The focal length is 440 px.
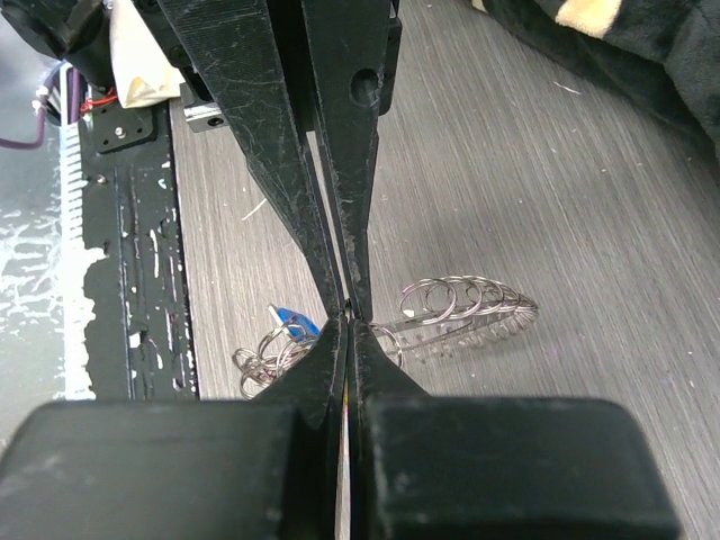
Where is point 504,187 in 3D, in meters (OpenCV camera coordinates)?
(0.127, -0.074, 0.372)

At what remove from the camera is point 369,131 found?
0.119 metres

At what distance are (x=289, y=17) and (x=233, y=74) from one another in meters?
0.019

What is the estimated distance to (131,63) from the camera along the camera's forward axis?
1.403 feet

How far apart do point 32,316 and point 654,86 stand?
572 millimetres

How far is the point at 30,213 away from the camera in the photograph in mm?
464

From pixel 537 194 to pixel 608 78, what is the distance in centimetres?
10.8

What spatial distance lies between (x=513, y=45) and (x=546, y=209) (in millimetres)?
165

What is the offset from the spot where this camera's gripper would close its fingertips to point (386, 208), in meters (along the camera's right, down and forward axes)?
(0.031, -0.076, 0.239)

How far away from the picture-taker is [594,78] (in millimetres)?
367

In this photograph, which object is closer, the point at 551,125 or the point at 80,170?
the point at 551,125

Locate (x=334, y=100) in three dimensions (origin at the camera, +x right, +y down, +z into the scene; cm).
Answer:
(-0.5, -4.5, 11.3)

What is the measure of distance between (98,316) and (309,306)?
0.208m

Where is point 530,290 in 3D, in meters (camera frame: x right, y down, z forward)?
(0.139, 0.012, 0.347)

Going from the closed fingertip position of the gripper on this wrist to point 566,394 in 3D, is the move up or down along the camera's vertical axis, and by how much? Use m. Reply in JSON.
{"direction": "down", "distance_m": 0.070}

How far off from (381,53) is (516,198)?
0.291 m

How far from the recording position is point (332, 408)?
0.075m

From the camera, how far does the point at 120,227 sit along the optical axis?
1.437ft

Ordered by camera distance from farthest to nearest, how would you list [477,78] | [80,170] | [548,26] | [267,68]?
[80,170] → [477,78] → [548,26] → [267,68]

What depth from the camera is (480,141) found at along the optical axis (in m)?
0.387

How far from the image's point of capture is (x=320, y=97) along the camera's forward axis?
0.365ft

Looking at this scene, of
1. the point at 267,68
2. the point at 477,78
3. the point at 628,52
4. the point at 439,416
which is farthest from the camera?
the point at 477,78

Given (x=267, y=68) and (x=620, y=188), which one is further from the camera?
(x=620, y=188)

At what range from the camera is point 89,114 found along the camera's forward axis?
0.480 meters

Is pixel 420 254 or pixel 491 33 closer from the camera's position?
pixel 420 254

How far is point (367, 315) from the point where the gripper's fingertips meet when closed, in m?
0.008

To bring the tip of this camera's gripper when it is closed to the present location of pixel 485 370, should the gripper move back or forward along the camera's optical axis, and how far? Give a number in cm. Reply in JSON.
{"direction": "forward", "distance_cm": 18.9}
